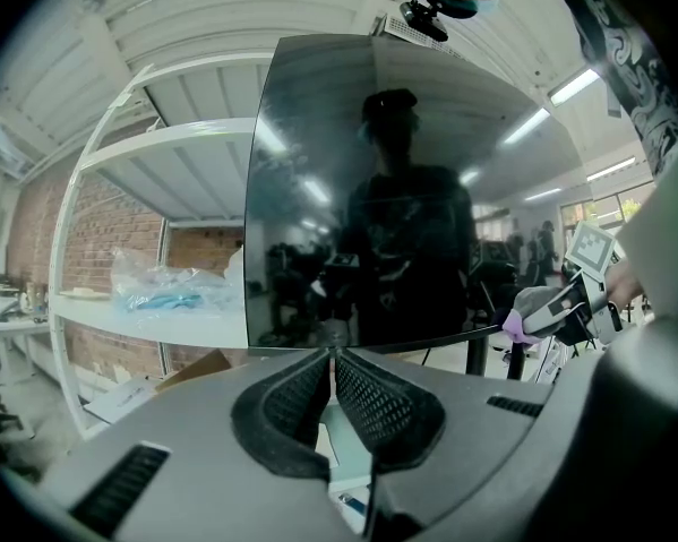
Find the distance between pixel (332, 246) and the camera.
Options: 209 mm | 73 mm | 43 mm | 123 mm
209 mm
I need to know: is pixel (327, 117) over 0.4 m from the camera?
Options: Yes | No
No
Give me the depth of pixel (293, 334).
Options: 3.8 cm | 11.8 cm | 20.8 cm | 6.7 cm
20.8 cm
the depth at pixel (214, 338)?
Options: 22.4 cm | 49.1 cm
22.4 cm
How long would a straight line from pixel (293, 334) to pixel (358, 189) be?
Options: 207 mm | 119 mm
207 mm
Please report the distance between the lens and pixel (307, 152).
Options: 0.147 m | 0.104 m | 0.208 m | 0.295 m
0.208 m
